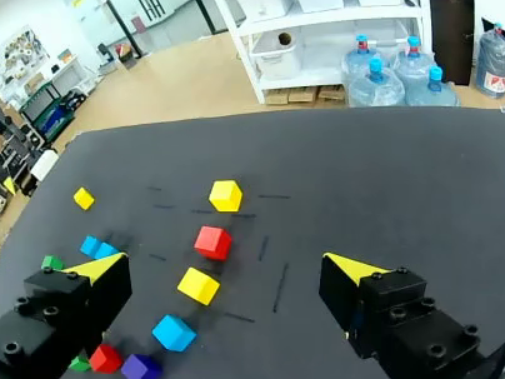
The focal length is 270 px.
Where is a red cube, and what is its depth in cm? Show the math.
Position in the image: (214, 242)
Endpoints: (198, 237), (229, 248)
Size in pixels = sqrt((229 - 198)^2 + (248 - 237)^2) = 33 px
True size ≈ 3.9 cm
Depth = focal length * true size / size in pixels = 270 * 3.9 / 33 = 31.9 cm
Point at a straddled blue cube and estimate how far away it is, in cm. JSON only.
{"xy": [171, 330], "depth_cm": 23.5}
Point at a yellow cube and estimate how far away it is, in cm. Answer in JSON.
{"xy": [196, 285], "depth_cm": 26.6}
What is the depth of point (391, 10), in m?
0.997
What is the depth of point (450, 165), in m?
0.261
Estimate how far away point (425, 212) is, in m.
0.243
